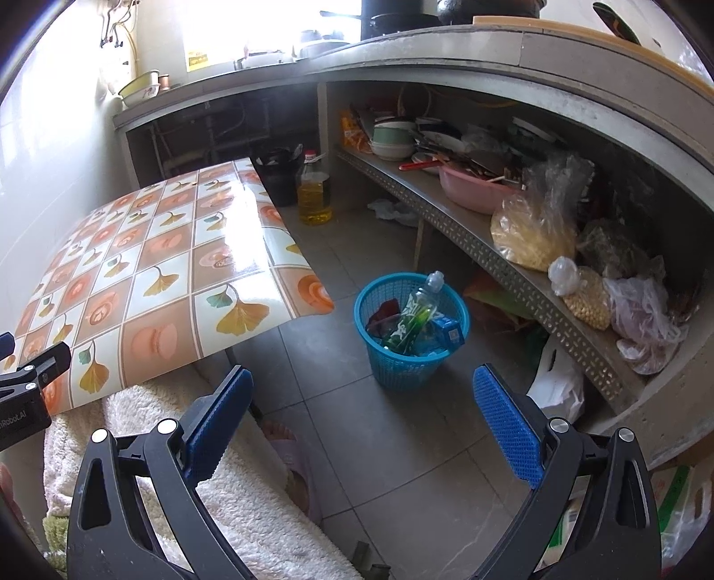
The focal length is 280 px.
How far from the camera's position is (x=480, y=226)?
22.34 inches

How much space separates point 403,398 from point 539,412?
628 millimetres

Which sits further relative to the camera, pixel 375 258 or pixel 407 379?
pixel 375 258

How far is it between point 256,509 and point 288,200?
4.596 ft

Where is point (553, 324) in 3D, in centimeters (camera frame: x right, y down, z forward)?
(33.7, 5.3, 40.8)

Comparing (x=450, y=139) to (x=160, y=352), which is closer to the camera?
(x=160, y=352)

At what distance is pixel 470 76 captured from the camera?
331mm

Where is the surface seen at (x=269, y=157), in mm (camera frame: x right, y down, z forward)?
(-499, -710, 1238)

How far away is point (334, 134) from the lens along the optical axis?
1.03 metres

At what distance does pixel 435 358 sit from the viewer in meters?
0.50

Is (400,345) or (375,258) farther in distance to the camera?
(375,258)

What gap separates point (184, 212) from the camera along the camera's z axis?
1.313ft

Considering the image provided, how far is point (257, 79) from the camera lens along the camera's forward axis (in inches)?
35.11

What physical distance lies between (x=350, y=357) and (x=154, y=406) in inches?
23.57

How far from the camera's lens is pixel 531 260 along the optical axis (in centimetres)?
45.5

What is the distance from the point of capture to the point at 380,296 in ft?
2.19

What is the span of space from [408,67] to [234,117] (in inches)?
47.62

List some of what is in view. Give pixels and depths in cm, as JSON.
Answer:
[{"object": "dark bin", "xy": [279, 174], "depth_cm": 123.7}, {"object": "oil bottle", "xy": [315, 192], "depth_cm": 116.8}, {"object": "green plastic bottle", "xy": [413, 315], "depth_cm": 59.1}, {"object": "long shelf", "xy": [491, 250], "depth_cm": 50.7}, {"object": "blue carton", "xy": [451, 330], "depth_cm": 49.1}, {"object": "pink basin", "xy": [473, 190], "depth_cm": 55.8}]
